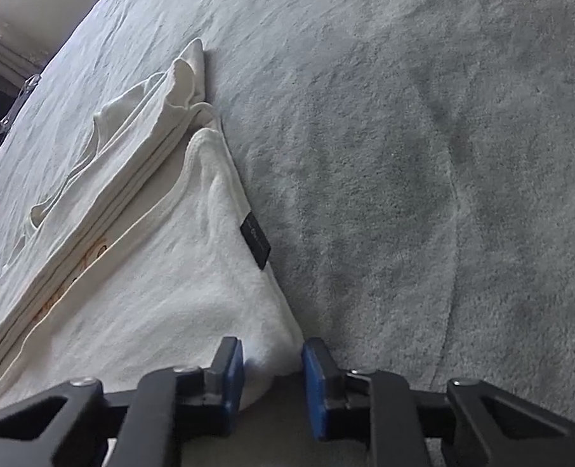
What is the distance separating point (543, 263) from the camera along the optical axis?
0.379 feet

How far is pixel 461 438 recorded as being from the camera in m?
0.074

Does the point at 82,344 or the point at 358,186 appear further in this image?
the point at 82,344

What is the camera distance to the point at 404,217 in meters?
0.156

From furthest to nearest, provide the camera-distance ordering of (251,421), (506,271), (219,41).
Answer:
(219,41), (251,421), (506,271)

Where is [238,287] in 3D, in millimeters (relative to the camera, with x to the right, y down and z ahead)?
(-19, 21, 183)

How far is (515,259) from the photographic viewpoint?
0.400ft

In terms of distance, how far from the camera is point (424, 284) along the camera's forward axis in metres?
0.140

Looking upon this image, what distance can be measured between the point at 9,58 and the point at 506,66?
272.7 centimetres

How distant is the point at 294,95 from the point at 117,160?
0.572ft

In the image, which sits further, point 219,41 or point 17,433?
point 219,41

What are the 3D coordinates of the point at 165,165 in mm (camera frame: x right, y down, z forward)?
(-77, -44, 292)

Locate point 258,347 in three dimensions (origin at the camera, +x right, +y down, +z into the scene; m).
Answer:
(-0.009, 0.037, 0.149)

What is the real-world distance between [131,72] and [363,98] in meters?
0.378

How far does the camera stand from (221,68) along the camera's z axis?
0.323 meters

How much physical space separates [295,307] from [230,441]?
0.179ft

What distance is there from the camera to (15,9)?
2.093 m

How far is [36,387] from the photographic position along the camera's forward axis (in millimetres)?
282

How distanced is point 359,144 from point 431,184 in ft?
0.137

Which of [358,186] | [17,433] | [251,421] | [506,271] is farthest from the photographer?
[358,186]

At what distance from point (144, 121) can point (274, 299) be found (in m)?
0.224

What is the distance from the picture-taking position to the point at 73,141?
0.533m

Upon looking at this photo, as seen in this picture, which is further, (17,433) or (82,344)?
(82,344)
